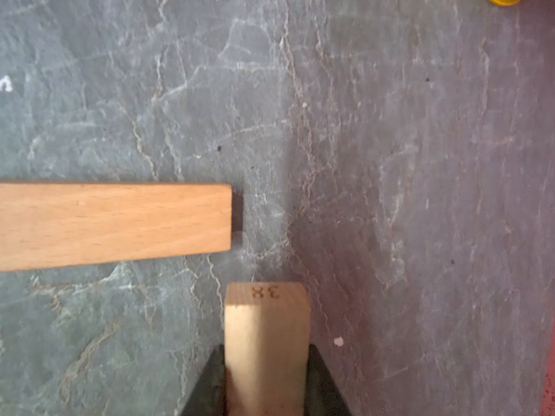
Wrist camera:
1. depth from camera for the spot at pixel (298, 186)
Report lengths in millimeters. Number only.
140
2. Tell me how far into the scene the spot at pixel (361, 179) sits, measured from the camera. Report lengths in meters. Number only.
0.159
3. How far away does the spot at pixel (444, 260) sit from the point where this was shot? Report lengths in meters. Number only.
0.205
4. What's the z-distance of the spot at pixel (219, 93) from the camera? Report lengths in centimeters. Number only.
11.5
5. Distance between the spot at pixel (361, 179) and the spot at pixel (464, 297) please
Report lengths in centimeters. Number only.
13.9
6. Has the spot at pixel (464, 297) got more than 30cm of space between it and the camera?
No
